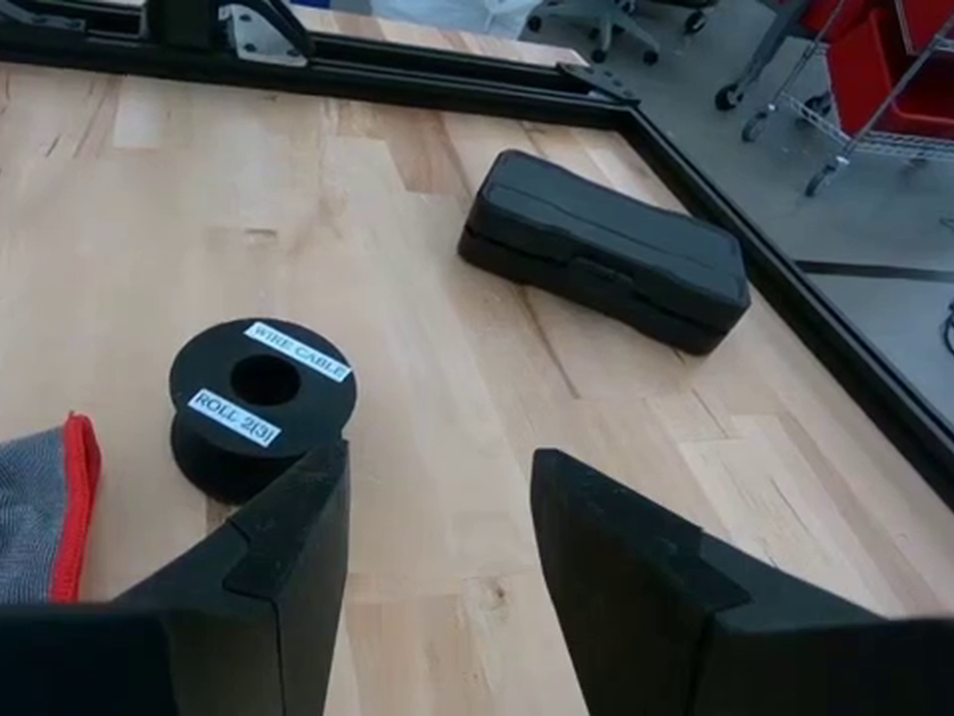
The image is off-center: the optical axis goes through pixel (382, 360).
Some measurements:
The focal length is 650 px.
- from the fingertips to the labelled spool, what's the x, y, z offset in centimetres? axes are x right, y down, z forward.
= (-5.4, -0.2, 11.8)
